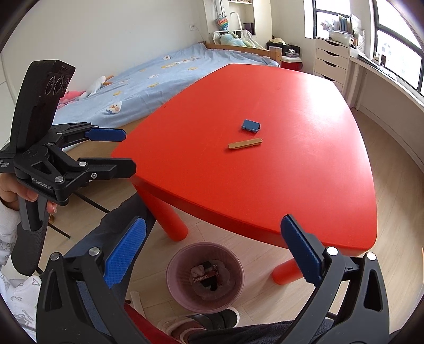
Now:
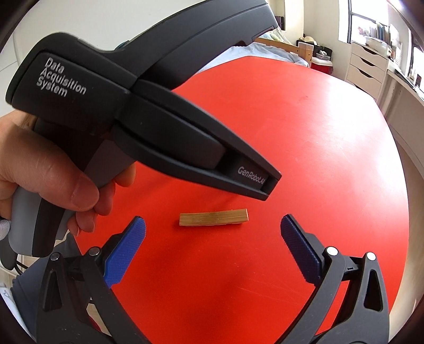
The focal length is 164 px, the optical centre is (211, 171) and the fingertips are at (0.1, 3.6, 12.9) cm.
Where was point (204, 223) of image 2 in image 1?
[241, 146]
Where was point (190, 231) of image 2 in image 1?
[235, 151]
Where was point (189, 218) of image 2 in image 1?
[233, 144]
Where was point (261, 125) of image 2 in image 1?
[254, 106]
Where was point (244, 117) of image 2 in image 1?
[243, 103]
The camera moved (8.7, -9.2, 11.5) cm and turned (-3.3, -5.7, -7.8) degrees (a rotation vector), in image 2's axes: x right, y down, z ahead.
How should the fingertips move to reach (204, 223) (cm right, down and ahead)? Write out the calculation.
Match in image 1: (241, 146)
Lens distortion: small
Without the rotation = (241, 146) rotated by (3.3, 5.7, 7.8) degrees = (262, 141)
Shift in y = 141 - 223 = -82 px
Pixels from centre = 141 - 171 = -30 px
Depth = (focal length * move down - pixels from centre * move ahead) / shift = (164 * (-9.2) - (-30) * 11.5) / (-82) = (-1508.8 - (-345)) / (-82) = -1163.8 / (-82) = 14.2 cm
Right of the camera = (x - centre x) * depth / focal length = (204 - 211) * 14.2 / 164 = -0.6 cm
Down from the camera = (y - centre y) * depth / focal length = (223 - 171) * 14.2 / 164 = 4.5 cm
Offset = (right, down, depth) - fingertips = (-0.6, 4.5, 14.2) - (0.1, 3.6, 12.9) = (-0.7, 0.9, 1.3) cm
Between the fingers? maybe
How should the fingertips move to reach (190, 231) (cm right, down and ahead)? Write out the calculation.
Match in image 1: (235, 151)
Lens distortion: small
Without the rotation = (235, 151) rotated by (3.3, 5.7, 7.8) degrees = (255, 146)
Shift in y = 146 - 231 = -85 px
Pixels from centre = 146 - 171 = -25 px
Depth = (focal length * move down - pixels from centre * move ahead) / shift = (164 * (-9.2) - (-25) * 11.5) / (-85) = (-1508.8 - (-287.5)) / (-85) = -1221.3 / (-85) = 14.4 cm
Right of the camera ≈ -2.0 cm
Down from the camera ≈ 5.6 cm
Offset = (right, down, depth) - fingertips = (-2.0, 5.6, 14.4) - (0.1, 3.6, 12.9) = (-2.1, 2.0, 1.5) cm
Between the fingers? no
